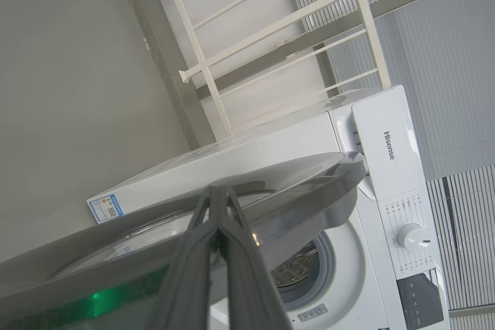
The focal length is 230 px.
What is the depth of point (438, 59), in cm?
100.9
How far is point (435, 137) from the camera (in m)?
1.105
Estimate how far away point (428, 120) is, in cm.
109.5
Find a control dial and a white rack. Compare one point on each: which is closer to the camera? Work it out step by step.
Control dial: at (409, 236), depth ≈ 43.9 cm
White rack: at (266, 33), depth ≈ 109.5 cm
Comparison: 43.9 < 109.5
Closer: control dial
